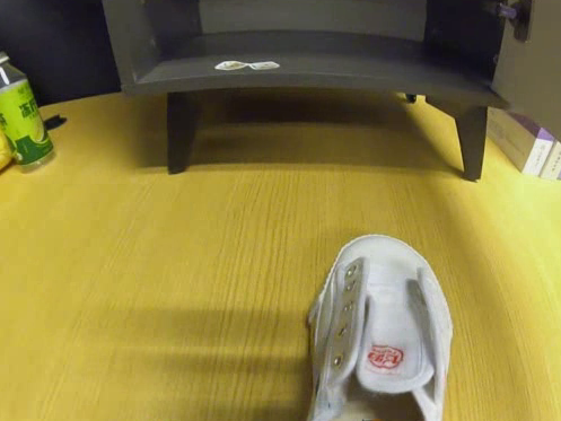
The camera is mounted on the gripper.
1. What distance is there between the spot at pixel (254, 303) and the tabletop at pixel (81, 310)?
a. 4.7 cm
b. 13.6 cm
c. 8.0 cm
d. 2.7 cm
b
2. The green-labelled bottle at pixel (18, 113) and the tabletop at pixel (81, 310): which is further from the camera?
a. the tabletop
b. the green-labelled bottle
b
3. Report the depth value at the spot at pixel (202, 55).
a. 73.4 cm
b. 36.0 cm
b
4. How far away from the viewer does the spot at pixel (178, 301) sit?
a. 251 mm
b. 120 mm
a
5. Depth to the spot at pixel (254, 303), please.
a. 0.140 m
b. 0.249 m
b
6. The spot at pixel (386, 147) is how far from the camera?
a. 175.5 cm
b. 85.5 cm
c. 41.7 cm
c
